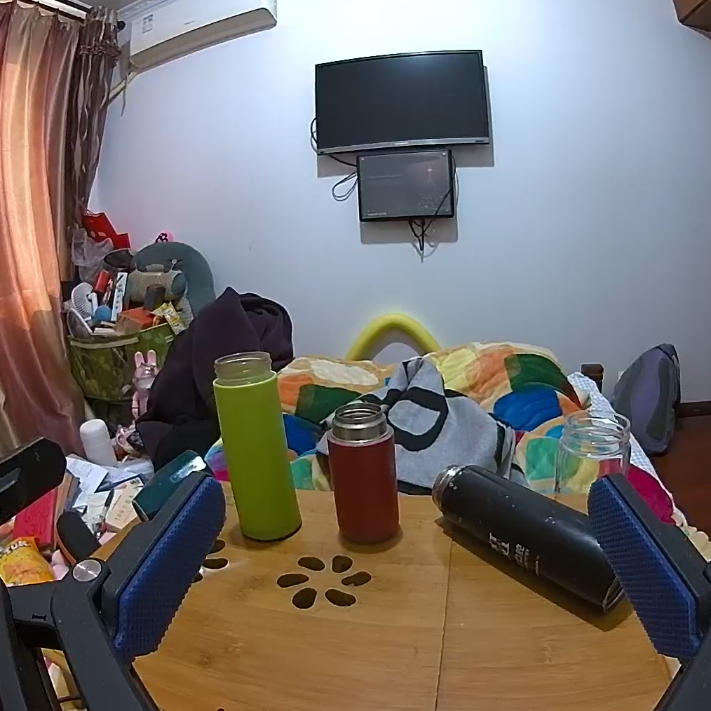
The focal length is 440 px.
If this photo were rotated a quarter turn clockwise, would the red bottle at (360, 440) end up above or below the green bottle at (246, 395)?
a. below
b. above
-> a.
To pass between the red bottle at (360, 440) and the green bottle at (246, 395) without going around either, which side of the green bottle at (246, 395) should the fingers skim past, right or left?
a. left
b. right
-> b.
